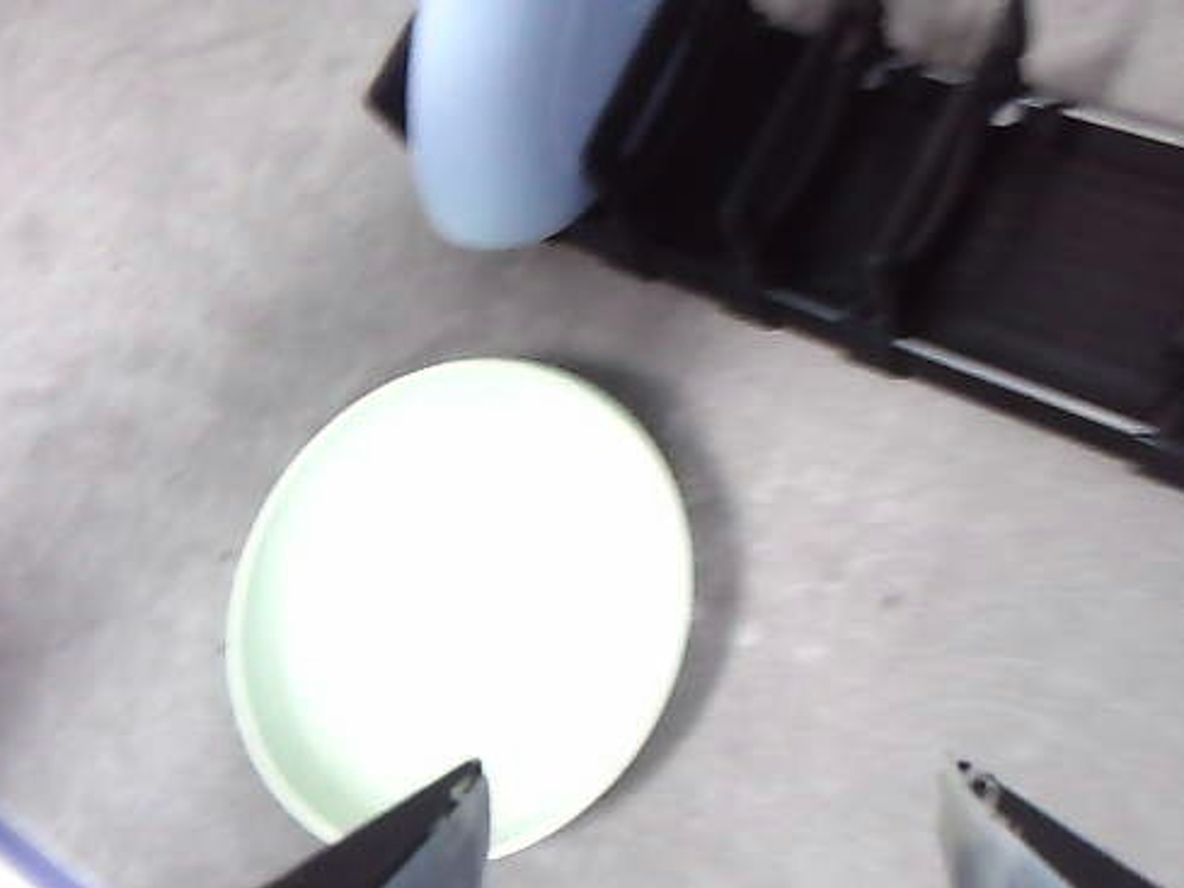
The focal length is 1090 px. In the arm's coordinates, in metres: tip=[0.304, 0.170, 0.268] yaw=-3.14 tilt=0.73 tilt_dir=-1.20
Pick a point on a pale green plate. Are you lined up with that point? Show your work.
Pale green plate: pixel (463, 574)
Where the gripper would land, going straight down: (954, 869)
Offset right in the image: about -0.193 m
Offset up in the image: about 0.116 m
Image right, in the arm's axes = (cos(yaw), sin(yaw)) = (cos(-3.14), sin(-3.14)) = (-1.000, -0.002)
Image up, in the arm's axes = (-sin(yaw), cos(yaw)) = (0.002, -1.000)
Move = offset right * image right + offset up * image up = -0.193 * (-1.000, -0.002) + 0.116 * (0.002, -1.000) = (0.193, -0.116) m
Target = tip + move = (0.304, 0.170) + (0.193, -0.116) = (0.497, 0.054) m
Distance to move = sqrt(0.193^2 + (-0.116)^2) = 0.225 m
Lined up (within 0.02 m)? 0.225 >= 0.02, so no
